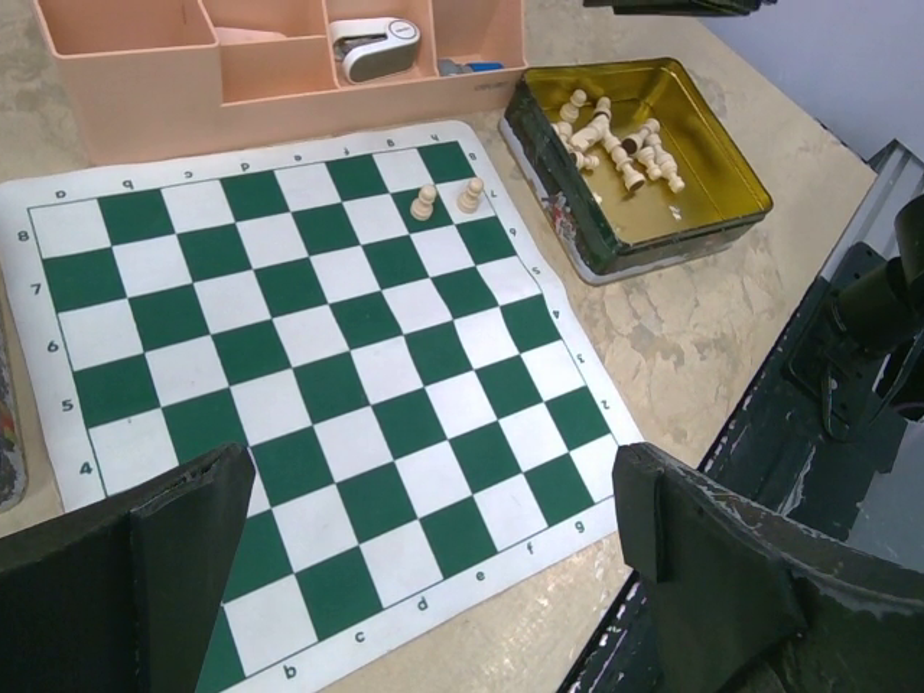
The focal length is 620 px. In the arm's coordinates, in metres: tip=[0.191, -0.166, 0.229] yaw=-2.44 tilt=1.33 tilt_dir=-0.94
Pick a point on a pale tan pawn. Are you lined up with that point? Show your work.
Pale tan pawn: pixel (469, 198)
Where the gripper would land, going straight down: (339, 580)
Gap right in the picture ≈ 0.067 m
Gap up in the picture ≈ 0.270 m
Picture right, in the arm's axes = (cos(yaw), sin(yaw)) = (cos(-2.44), sin(-2.44)) = (-0.764, -0.645)
Picture up, in the arm's axes = (-sin(yaw), cos(yaw)) = (0.645, -0.764)
Move = gap right * picture right + gap up * picture up = 0.067 * (-0.764, -0.645) + 0.270 * (0.645, -0.764) = (0.123, -0.249) m
Goal = tip + move = (0.191, -0.166) + (0.123, -0.249) = (0.314, -0.415) m
Distance to move = sqrt(0.123^2 + (-0.249)^2) = 0.278 m
Lined up (within 0.02 m)? 0.278 >= 0.02, so no
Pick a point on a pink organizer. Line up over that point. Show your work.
Pink organizer: pixel (181, 93)
Where the gripper would land, going straight down: (339, 580)
Gap right in the picture ≈ -0.127 m
Gap up in the picture ≈ 0.263 m
Picture right, in the arm's axes = (cos(yaw), sin(yaw)) = (cos(-2.44), sin(-2.44)) = (-0.764, -0.645)
Picture up, in the arm's axes = (-sin(yaw), cos(yaw)) = (0.645, -0.764)
Move = gap right * picture right + gap up * picture up = -0.127 * (-0.764, -0.645) + 0.263 * (0.645, -0.764) = (0.267, -0.119) m
Goal = tip + move = (0.191, -0.166) + (0.267, -0.119) = (0.458, -0.285) m
Distance to move = sqrt(0.267^2 + (-0.119)^2) = 0.292 m
Lined up before moving (within 0.02 m)? 0.292 >= 0.02, so no
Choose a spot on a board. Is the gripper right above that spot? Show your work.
Board: pixel (249, 309)
Where the gripper would land, going straight down: (339, 580)
Gap right in the picture ≈ -0.071 m
Gap up in the picture ≈ 0.154 m
Picture right, in the arm's axes = (cos(yaw), sin(yaw)) = (cos(-2.44), sin(-2.44)) = (-0.764, -0.645)
Picture up, in the arm's axes = (-sin(yaw), cos(yaw)) = (0.645, -0.764)
Move = gap right * picture right + gap up * picture up = -0.071 * (-0.764, -0.645) + 0.154 * (0.645, -0.764) = (0.154, -0.072) m
Goal = tip + move = (0.191, -0.166) + (0.154, -0.072) = (0.345, -0.238) m
Distance to move = sqrt(0.154^2 + (-0.072)^2) = 0.170 m
Lined up (within 0.02 m)? 0.170 >= 0.02, so no
